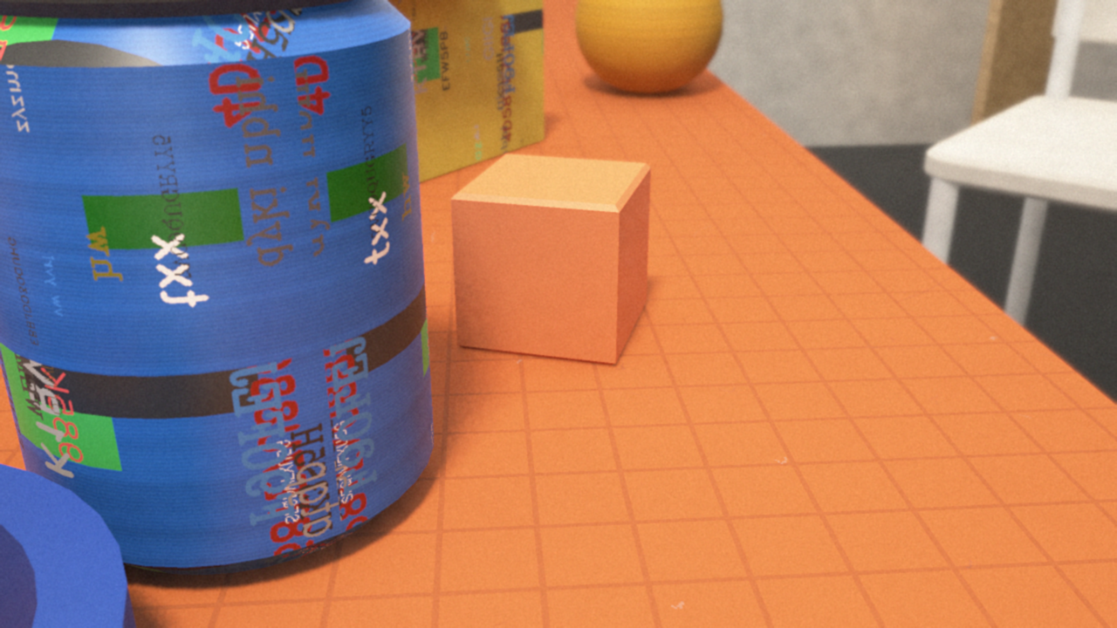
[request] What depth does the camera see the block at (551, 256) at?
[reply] approximately 216 millimetres
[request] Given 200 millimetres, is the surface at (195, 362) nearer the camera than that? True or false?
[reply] true
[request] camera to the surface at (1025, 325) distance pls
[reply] approximately 1799 millimetres
